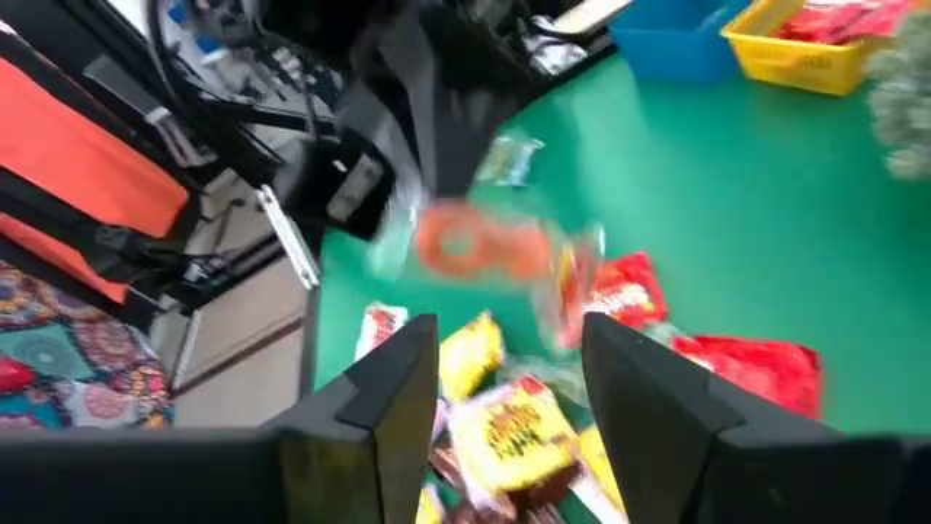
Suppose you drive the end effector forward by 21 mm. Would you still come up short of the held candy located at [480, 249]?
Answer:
Yes
